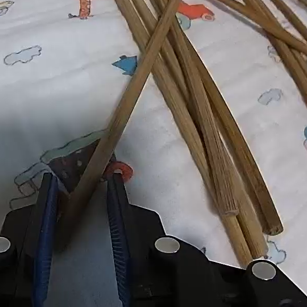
What's the z-distance of the spot at <156, 224> from the camera? Reply in plain English. The distance between the lens and the spot at <156, 224> is 9.5 centimeters.
What's the z-distance of the spot at <103, 103> from the camera? Reply in plain English. The distance between the lens and the spot at <103, 103> is 15.2 centimeters.
What's the z-distance of the spot at <182, 26> from the camera? Reply in plain English. The distance between the lens and the spot at <182, 26> is 19.6 centimeters.
What's the z-distance of the spot at <129, 280> from the camera? Reply in plain English. The distance between the lens and the spot at <129, 280> is 7.3 centimeters.
What's the z-distance of the spot at <194, 166> from the camera? Reply in plain English. The distance between the lens and the spot at <194, 166> is 14.4 centimeters.
What's the z-distance of the spot at <70, 119> from the camera? Reply in plain English. The distance between the lens and the spot at <70, 119> is 14.4 centimeters.
